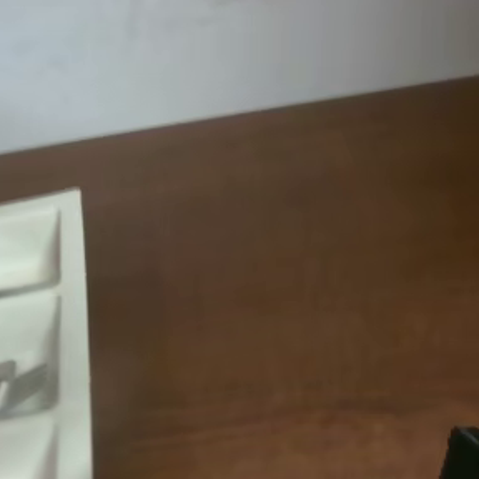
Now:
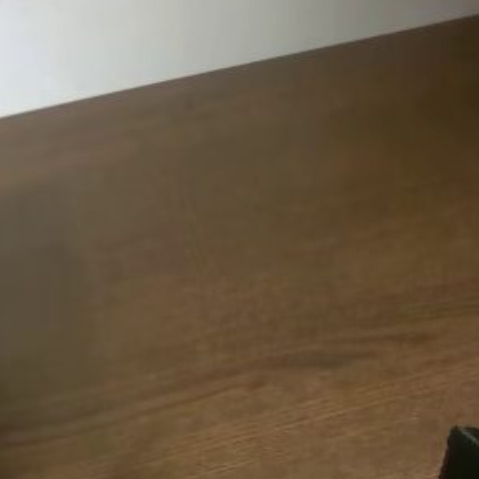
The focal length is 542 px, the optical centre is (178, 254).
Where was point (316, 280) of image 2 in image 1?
[386, 330]
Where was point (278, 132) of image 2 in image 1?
[357, 175]
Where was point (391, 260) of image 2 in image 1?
[458, 318]
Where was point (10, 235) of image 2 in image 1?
[109, 257]
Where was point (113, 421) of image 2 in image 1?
[201, 441]
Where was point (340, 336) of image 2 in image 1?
[404, 387]
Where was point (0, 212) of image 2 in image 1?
[100, 233]
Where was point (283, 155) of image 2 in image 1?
[361, 200]
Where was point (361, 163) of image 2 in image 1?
[436, 216]
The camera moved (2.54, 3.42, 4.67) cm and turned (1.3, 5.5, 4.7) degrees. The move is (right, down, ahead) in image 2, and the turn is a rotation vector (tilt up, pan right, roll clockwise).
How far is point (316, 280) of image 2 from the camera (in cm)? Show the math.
Same point in image 1: (386, 330)
Lens distortion: small
With the camera's turn undone = (386, 330) rotated by (-1.3, -5.5, -4.7) degrees = (335, 325)
Parallax in y = 325 - 280 = 45 px
Pixels from centre = 325 - 254 = 71 px
Depth = (focal length * move down - pixels from centre * move ahead) / parallax = (542 * 3.42 - 71 * 4.67) / 45 = (1853.64 - 331.57) / 45 = 1522.07 / 45 = 33.8 cm
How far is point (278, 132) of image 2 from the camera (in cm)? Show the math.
Same point in image 1: (357, 175)
Lens distortion: small
With the camera's turn undone = (357, 175) rotated by (-1.3, -5.5, -4.7) degrees = (294, 178)
Parallax in y = 178 - 132 = 46 px
Pixels from centre = 178 - 254 = -76 px
Depth = (focal length * move down - pixels from centre * move ahead) / parallax = (542 * 3.42 - (-76) * 4.67) / 46 = (1853.64 - (-354.92)) / 46 = 2208.56 / 46 = 48.0 cm
